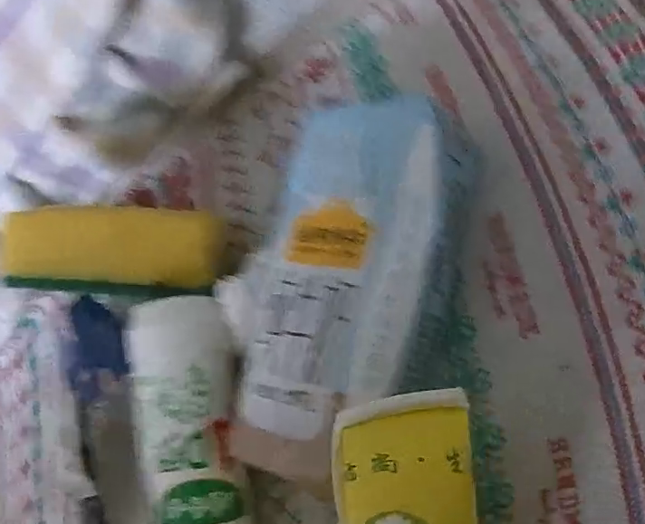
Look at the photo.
How distant is point (306, 292) from point (505, 176) in cm? Write numbers in words. Answer: Eight centimetres.
depth from camera for point (458, 109)
Use cm. Write numbers in words. Answer: Twenty-one centimetres.
From the camera, how far is point (306, 292) in cm? Write numbers in words. Answer: Eighteen centimetres.
